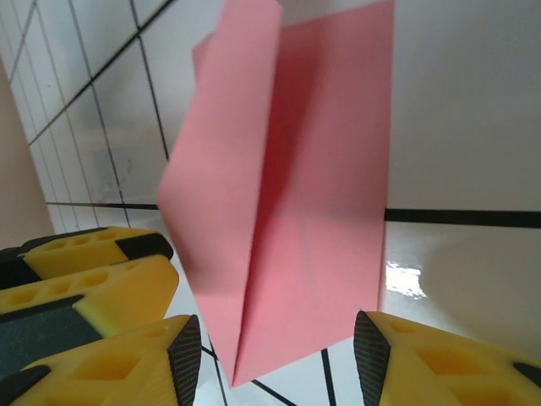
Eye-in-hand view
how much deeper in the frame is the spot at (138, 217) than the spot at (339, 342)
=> 12.9 cm
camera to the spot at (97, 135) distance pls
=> 28.1 cm
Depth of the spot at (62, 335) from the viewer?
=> 11.0 cm
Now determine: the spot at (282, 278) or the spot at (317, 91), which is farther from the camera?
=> the spot at (282, 278)
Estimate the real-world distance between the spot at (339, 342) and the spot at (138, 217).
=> 18.7 cm
